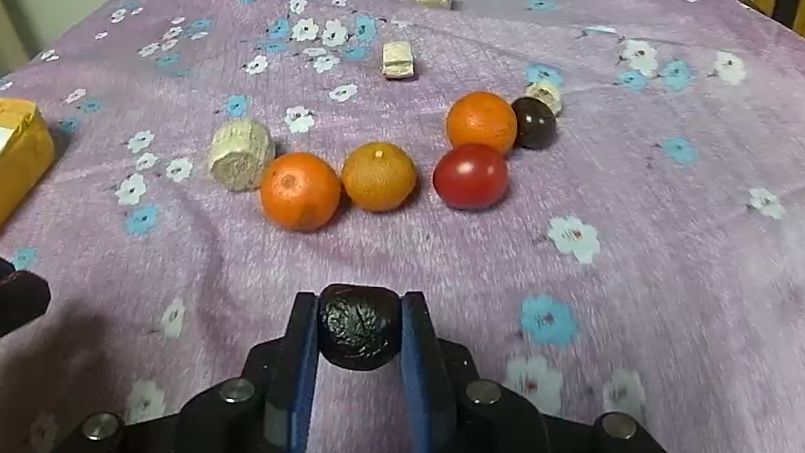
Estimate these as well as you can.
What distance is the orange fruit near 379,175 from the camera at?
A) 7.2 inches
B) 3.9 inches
A
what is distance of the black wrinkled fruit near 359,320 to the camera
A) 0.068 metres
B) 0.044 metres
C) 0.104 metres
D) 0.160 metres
C
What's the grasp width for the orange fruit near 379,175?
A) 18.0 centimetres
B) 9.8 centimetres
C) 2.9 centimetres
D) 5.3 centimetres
C
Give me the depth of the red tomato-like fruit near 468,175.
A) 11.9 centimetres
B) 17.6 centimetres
B
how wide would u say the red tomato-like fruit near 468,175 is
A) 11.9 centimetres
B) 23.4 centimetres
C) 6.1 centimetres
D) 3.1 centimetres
D
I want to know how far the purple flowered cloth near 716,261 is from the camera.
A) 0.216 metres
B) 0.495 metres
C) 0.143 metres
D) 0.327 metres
C
